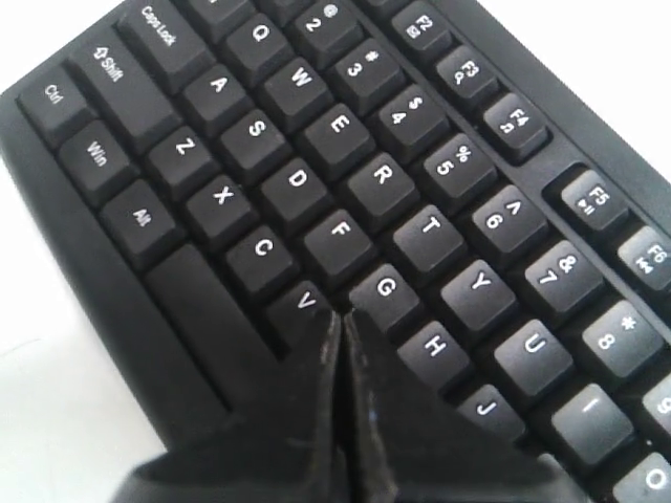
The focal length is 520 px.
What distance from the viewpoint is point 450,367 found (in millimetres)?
127

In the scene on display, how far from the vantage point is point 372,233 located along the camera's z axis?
0.454 feet

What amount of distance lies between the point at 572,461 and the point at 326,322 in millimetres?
68

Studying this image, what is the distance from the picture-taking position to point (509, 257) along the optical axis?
0.132m

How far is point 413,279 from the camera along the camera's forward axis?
134mm

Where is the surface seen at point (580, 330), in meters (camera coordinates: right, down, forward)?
(0.060, 0.024, 0.126)

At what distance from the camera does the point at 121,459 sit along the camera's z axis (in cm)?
14.7

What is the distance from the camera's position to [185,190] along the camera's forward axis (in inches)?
5.71

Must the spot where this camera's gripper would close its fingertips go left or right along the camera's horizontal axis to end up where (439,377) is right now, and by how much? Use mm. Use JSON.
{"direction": "right", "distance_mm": 24}

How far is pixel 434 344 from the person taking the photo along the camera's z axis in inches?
5.08

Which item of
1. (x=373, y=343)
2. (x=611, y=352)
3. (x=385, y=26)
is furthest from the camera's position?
(x=385, y=26)

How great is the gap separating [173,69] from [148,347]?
80 millimetres

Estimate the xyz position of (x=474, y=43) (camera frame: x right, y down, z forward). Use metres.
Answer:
(0.040, -0.053, 0.147)

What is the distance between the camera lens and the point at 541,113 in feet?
0.463

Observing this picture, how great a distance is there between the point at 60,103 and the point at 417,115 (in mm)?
106

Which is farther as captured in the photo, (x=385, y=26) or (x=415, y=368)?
(x=385, y=26)

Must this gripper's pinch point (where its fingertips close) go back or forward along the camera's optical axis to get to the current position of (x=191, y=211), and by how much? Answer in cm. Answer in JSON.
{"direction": "forward", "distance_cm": 2.2}

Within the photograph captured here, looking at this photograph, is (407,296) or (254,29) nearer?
(407,296)

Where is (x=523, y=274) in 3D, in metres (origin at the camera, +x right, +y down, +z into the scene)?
(0.047, 0.011, 0.130)

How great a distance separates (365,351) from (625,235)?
8.0 cm

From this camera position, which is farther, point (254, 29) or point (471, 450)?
point (254, 29)

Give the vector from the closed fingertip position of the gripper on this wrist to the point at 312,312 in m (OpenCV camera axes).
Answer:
(-0.007, -0.012, 0.014)

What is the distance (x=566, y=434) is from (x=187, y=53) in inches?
5.63

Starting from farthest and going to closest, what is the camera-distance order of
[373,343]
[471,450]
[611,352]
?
[611,352] → [373,343] → [471,450]

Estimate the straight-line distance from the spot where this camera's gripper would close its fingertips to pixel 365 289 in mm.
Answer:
24

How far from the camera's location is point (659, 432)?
0.121 metres
